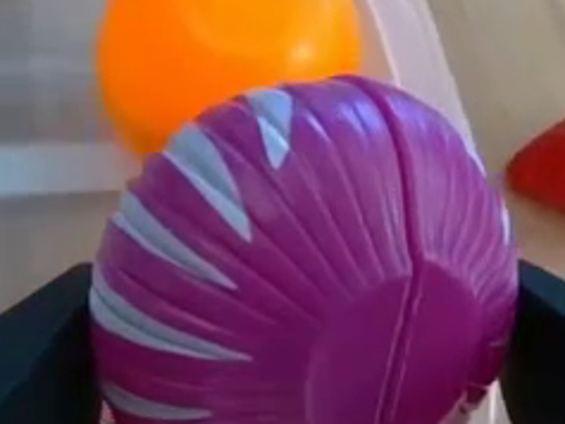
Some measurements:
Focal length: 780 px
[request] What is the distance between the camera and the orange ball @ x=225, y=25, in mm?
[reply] The depth is 141 mm.
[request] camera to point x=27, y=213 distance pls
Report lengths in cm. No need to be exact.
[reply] I'd say 17 cm.
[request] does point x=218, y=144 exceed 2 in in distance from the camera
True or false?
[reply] true
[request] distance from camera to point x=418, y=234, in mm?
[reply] Point x=418, y=234 sits about 85 mm away.
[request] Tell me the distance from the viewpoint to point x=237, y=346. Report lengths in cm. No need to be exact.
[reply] Depth: 8 cm.
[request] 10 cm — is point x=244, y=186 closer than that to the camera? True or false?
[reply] true
